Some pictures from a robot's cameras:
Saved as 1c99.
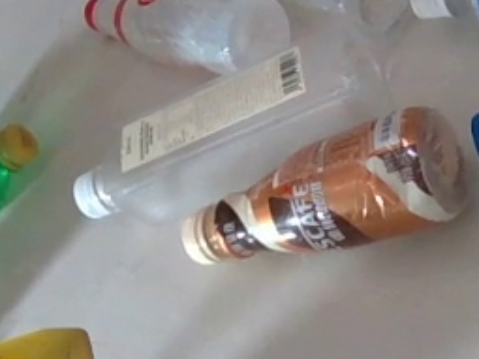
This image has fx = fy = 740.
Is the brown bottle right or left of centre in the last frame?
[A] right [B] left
[A]
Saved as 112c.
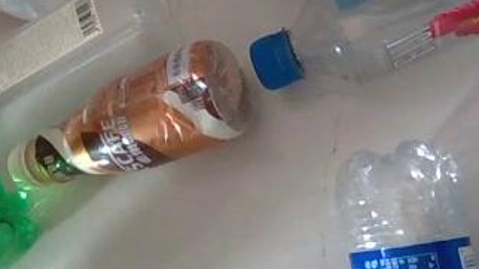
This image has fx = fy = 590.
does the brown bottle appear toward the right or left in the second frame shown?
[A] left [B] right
[A]
